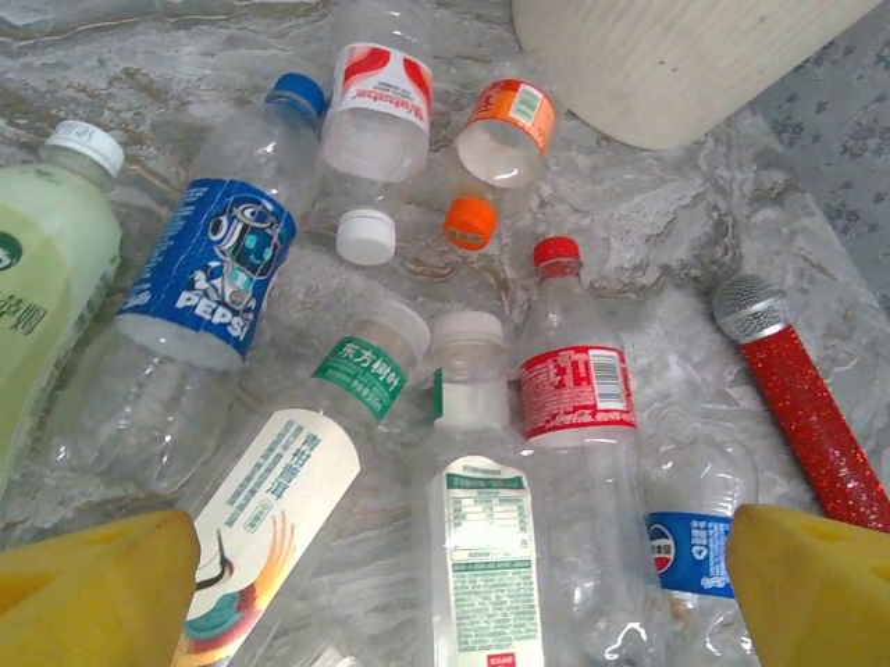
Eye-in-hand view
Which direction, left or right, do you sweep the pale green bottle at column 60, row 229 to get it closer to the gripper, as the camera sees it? right
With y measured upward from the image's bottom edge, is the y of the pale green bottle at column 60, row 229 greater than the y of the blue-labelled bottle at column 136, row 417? yes
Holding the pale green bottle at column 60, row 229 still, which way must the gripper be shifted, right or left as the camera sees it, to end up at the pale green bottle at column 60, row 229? left
